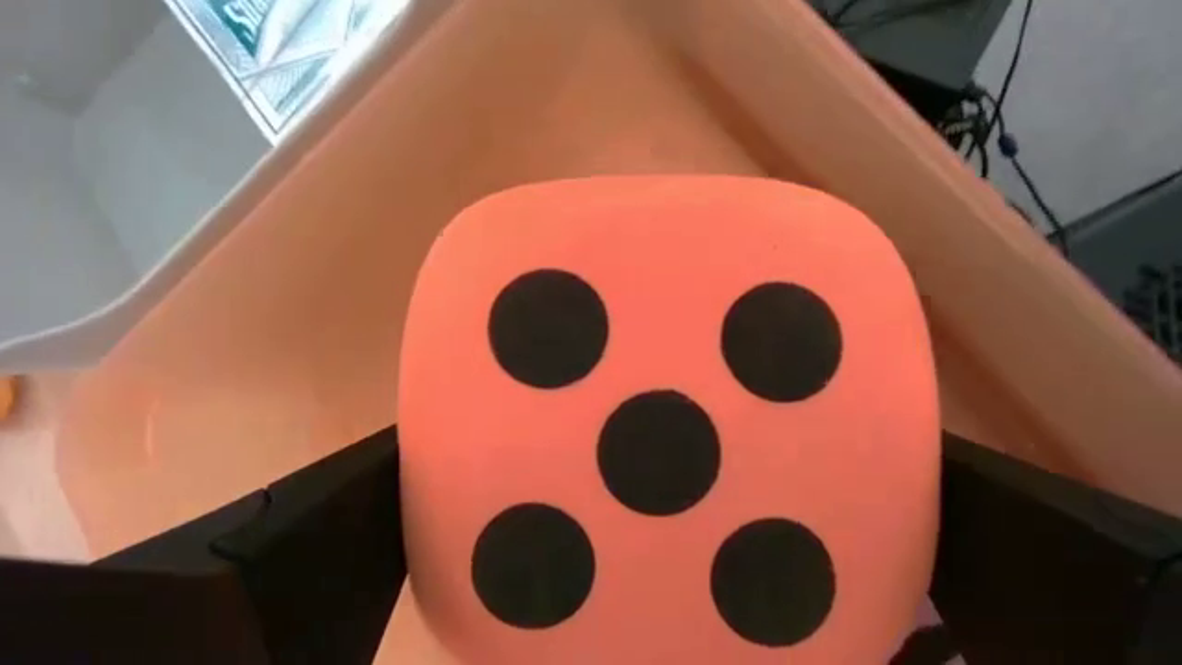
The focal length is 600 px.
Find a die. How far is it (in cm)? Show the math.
Location: (671, 409)
Edges: (399, 420), (937, 420)
Size in the image = 937 - 399 = 538 px
Actual size: about 7.3 cm
Depth = focal length * actual size / size in the image = 600 * 7.3 / 538 = 8.1 cm
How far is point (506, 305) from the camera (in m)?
0.082
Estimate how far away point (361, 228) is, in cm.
14.8
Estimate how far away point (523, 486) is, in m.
0.080
